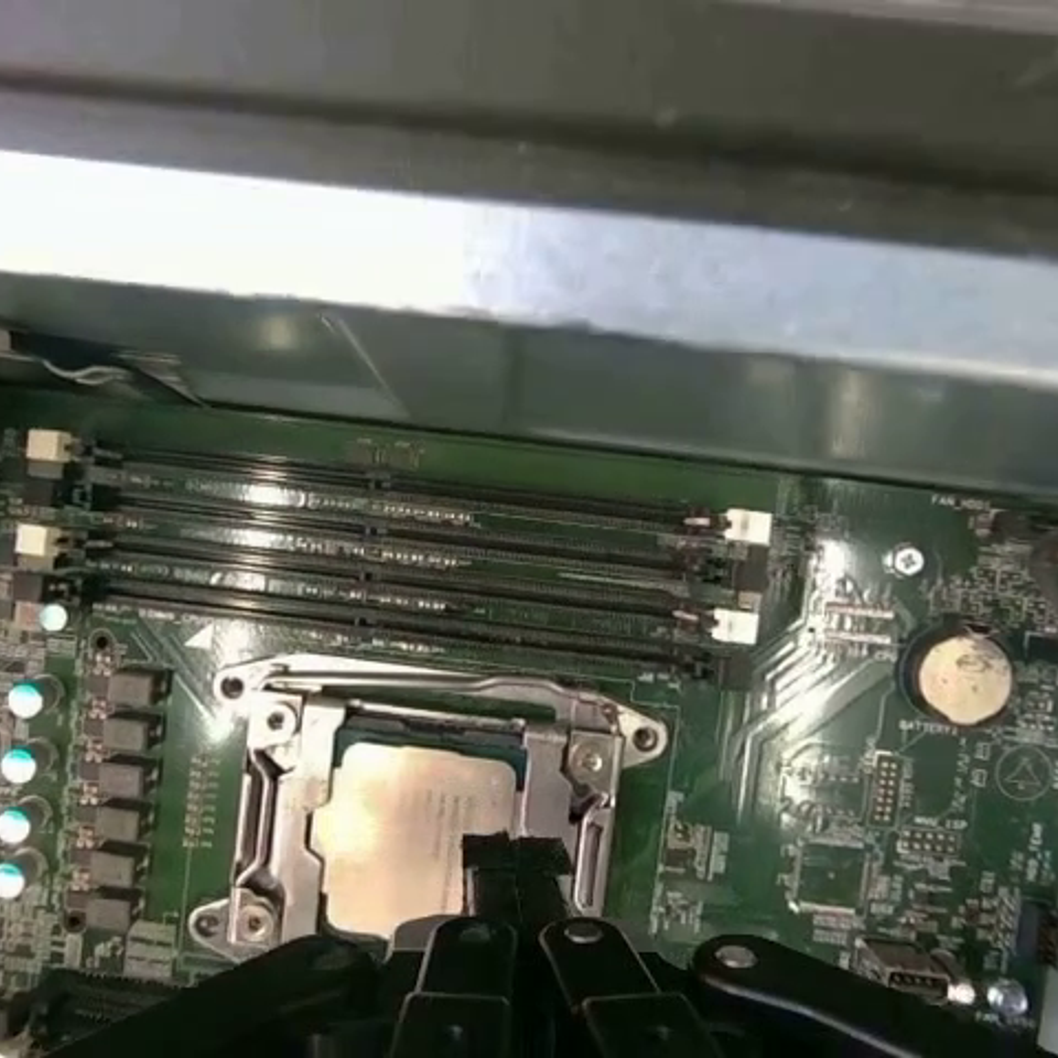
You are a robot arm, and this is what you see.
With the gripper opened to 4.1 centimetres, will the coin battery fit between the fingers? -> yes
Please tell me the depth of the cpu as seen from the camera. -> 19.4 centimetres or so.
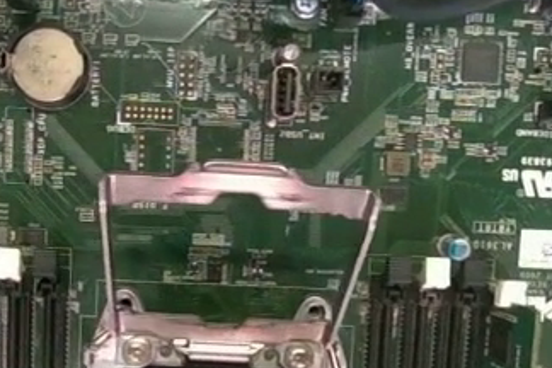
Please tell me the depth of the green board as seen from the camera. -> 19.8 centimetres or so.
